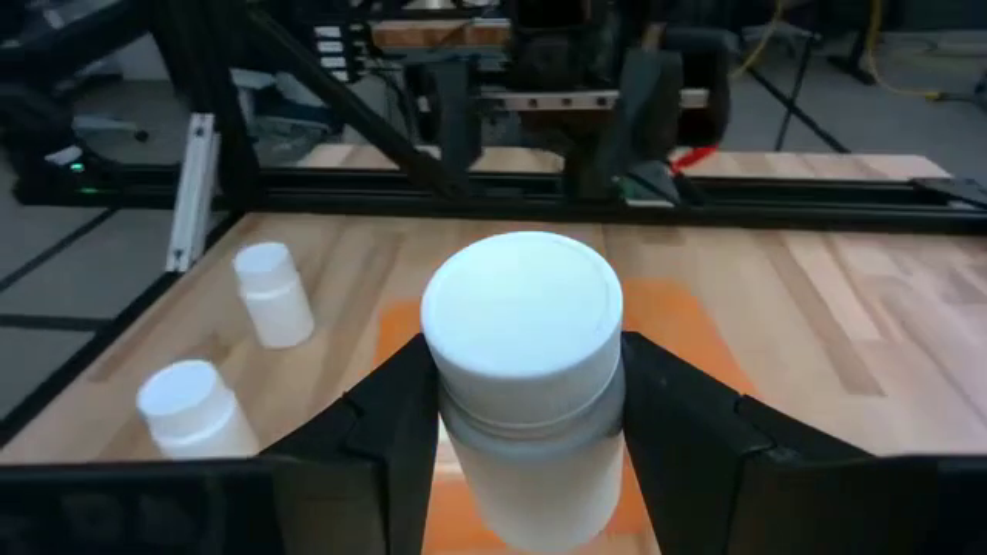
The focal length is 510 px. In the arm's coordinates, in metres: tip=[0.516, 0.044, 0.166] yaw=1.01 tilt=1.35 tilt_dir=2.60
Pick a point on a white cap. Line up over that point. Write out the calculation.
White cap: at (522, 306)
Spot straight below the gripper: (537, 359)
Offset right in the image ≈ -0.002 m
Offset up in the image ≈ 0.001 m
Image right, in the arm's axes = (cos(yaw), sin(yaw)) = (cos(1.01), sin(1.01)) = (0.532, 0.847)
Image up, in the arm's axes = (-sin(yaw), cos(yaw)) = (-0.847, 0.532)
Move = offset right · image right + offset up · image up = -0.002 · (0.532, 0.847) + 0.001 · (-0.847, 0.532) = (-0.002, -0.001) m
New position = tip + move = (0.516, 0.044) + (-0.002, -0.001) = (0.514, 0.043) m
Distance to move = √((-0.002)² + (-0.001)²) = 0.002 m
Already lined up (within 0.02 m)? 0.002 < 0.02, so yes
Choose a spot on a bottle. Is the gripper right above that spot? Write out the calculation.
Bottle: at (272, 290)
Spot straight below the gripper: (537, 359)
Offset right in the image ≈ -0.165 m
Offset up in the image ≈ 0.194 m
Image right, in the arm's axes = (cos(yaw), sin(yaw)) = (cos(1.01), sin(1.01)) = (0.532, 0.847)
Image up, in the arm's axes = (-sin(yaw), cos(yaw)) = (-0.847, 0.532)
Move = offset right · image right + offset up · image up = -0.165 · (0.532, 0.847) + 0.194 · (-0.847, 0.532) = (-0.252, -0.037) m
New position = tip + move = (0.516, 0.044) + (-0.252, -0.037) = (0.264, 0.007) m
Distance to move = √((-0.252)² + (-0.037)²) = 0.255 m
Lined up (within 0.02 m)? 0.255 ≥ 0.02, so no
